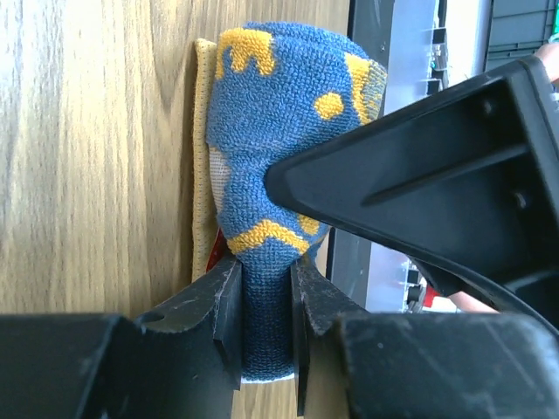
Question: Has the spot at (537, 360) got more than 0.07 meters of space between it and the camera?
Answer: no

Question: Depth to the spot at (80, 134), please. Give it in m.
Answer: 0.093 meters

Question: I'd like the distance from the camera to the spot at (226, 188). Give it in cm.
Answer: 11.9 centimeters

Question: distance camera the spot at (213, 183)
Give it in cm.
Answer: 12.4 centimeters

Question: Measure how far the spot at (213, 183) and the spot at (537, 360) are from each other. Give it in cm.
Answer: 10.7 centimeters

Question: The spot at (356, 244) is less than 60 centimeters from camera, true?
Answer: yes

